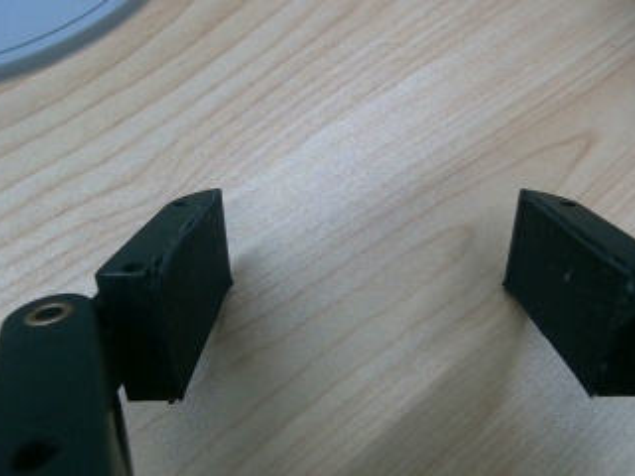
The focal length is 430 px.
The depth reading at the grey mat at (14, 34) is 13.8 cm.
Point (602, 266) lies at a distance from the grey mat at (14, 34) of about 17.0 cm.
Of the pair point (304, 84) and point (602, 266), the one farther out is point (304, 84).
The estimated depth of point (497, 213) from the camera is 11.0 cm.
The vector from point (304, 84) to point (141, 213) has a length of 6.0 cm.
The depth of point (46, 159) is 12.2 cm.
